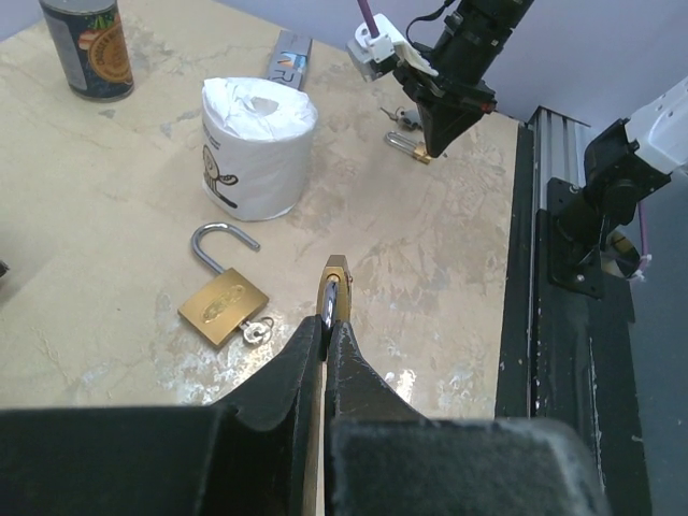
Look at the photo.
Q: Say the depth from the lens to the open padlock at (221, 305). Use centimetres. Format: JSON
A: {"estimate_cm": 38.0}
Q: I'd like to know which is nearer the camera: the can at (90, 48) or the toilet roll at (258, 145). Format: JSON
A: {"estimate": "toilet roll"}
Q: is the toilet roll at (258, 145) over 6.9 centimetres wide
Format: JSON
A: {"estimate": true}
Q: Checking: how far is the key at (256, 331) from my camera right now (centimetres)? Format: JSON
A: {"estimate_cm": 38.3}
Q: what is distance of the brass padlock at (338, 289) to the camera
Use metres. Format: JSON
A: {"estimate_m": 0.157}
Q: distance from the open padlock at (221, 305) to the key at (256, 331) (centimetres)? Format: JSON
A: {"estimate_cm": 3.9}
